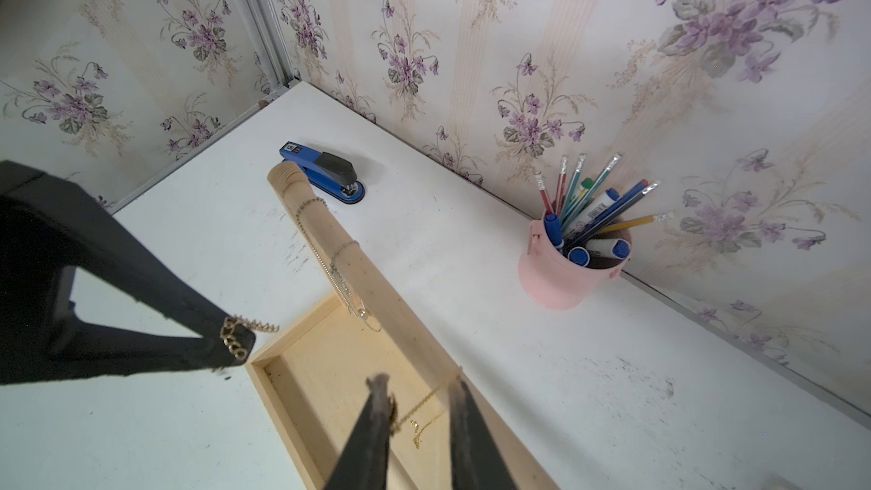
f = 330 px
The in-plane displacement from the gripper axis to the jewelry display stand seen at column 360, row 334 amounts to 6.9 centimetres left and 22.2 centimetres down.
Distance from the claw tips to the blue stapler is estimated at 42.0 centimetres.
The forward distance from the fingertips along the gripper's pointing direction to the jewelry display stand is 23.9 centimetres.
